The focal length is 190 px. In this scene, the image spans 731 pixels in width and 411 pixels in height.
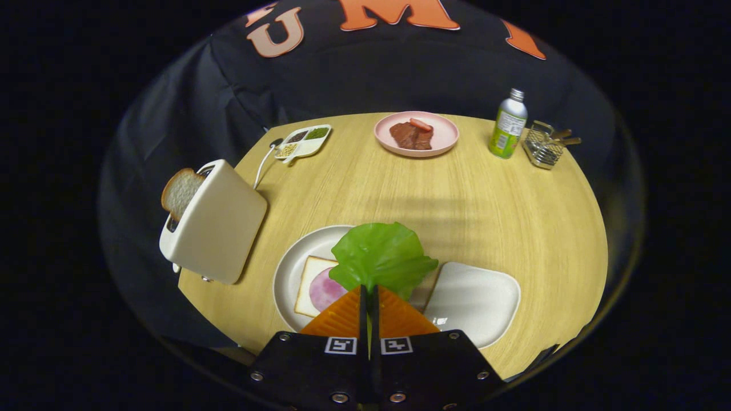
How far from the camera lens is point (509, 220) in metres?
0.254

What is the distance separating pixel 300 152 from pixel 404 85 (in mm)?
427

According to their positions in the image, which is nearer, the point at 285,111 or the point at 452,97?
the point at 452,97

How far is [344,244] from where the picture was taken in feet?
0.582

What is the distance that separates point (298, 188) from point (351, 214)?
15.7 cm

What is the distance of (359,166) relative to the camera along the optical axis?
0.390 m

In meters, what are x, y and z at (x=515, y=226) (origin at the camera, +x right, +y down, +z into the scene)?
(0.243, 0.026, 0.245)

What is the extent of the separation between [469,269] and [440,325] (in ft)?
0.314

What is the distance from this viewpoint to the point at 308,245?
0.921ft

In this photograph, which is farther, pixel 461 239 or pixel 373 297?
pixel 461 239

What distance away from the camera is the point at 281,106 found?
2.446 ft

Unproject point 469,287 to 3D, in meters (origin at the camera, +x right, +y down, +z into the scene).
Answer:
(0.134, 0.116, 0.209)

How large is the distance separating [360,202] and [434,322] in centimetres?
25.6

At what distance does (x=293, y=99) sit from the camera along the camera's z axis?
26.55 inches

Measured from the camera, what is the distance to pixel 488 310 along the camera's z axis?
18.3cm

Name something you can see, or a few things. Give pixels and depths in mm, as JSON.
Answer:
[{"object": "table", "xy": [486, 205], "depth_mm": 279}, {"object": "round plate", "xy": [291, 265], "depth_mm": 264}, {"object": "pink ham slice", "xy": [325, 290], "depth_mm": 222}, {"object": "leaf", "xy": [381, 257], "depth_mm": 158}]

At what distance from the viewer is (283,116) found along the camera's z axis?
814 millimetres

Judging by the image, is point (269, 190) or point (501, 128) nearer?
point (501, 128)
